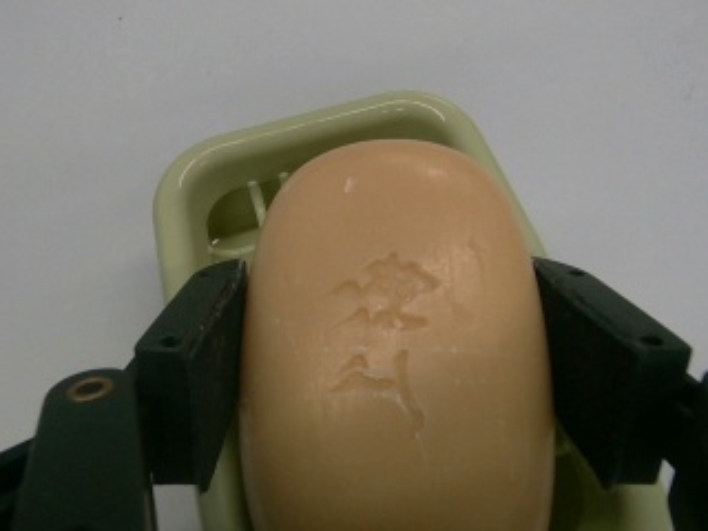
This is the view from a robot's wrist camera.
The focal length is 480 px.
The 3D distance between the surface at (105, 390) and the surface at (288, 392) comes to 2.5 cm.
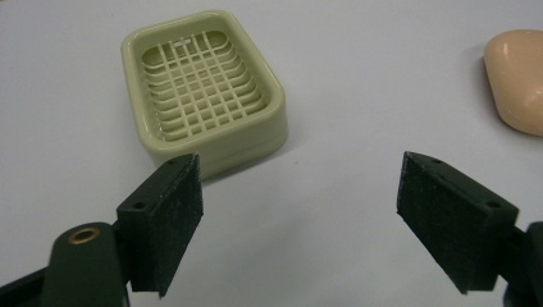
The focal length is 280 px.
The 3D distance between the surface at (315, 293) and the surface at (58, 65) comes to 26.7 cm.
